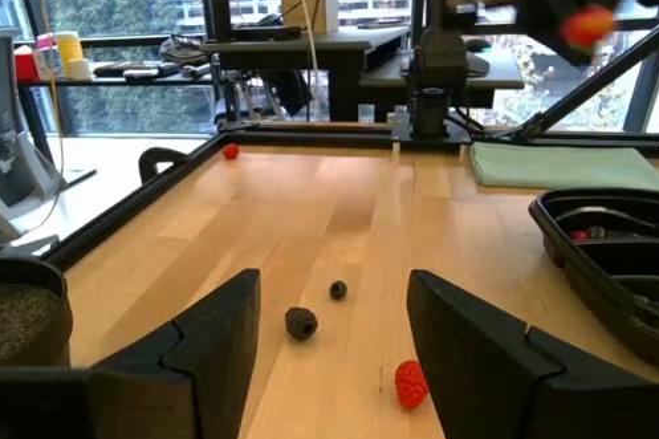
(1) To set a sponge in the same half of the image as the black tupperware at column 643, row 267, should the robot put it in the left or right half?
Solution: right
(2) If someone wants to set a spoon beside the black tupperware on the side opposite the gripper, which side, right or left, in the camera's view should they use?
Solution: right
(3) Sweeping upward from the bottom border of the picture, would the black tupperware be reached before the red raspberry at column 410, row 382?
Solution: no
(4) Where would the plant pot at column 0, row 271 land, top or bottom, once the image is given a quarter-turn clockwise?
Solution: top
